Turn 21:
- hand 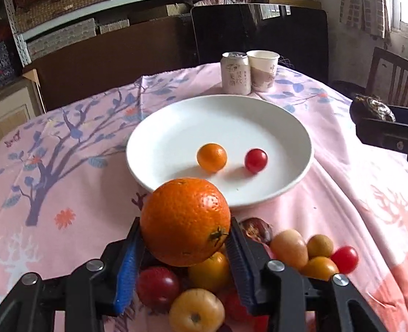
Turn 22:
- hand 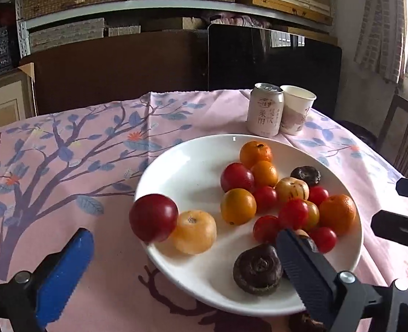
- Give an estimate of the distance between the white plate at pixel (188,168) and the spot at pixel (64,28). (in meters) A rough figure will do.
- 1.04 metres.
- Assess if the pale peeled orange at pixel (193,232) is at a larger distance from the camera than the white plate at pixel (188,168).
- No.
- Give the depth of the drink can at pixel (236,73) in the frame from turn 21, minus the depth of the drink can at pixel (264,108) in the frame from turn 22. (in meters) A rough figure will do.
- 0.06 metres.
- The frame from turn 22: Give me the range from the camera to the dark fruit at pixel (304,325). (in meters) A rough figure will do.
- 0.13 metres.
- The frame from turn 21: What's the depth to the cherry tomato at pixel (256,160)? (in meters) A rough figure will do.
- 0.27 metres.
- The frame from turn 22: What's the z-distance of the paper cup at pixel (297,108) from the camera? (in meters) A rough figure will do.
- 0.38 metres.
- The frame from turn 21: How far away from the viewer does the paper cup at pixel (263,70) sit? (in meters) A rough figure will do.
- 0.44 metres.
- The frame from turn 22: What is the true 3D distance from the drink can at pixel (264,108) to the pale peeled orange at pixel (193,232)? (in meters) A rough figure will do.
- 0.27 metres.
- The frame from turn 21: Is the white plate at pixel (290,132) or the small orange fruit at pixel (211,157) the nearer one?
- The small orange fruit.
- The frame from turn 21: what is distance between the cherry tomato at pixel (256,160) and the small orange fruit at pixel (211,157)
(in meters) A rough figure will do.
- 0.05 metres.
